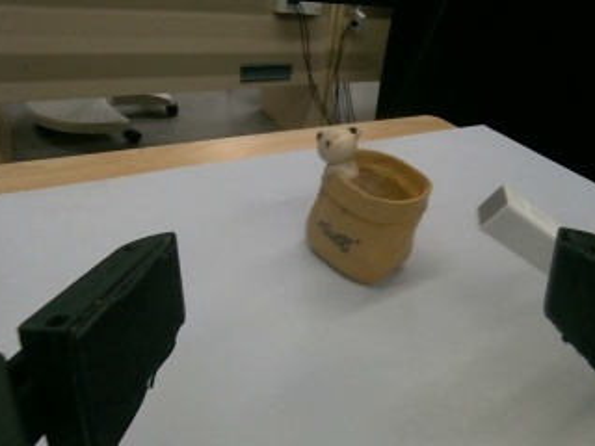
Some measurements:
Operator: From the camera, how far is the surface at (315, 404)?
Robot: 0.220m.
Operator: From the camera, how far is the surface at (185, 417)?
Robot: 0.209m.
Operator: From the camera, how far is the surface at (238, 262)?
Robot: 0.308m.
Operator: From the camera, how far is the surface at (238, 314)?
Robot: 0.267m.
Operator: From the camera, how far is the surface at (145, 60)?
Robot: 1.309m.
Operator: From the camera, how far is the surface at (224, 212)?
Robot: 0.359m.
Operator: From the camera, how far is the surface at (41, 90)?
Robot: 1.229m.
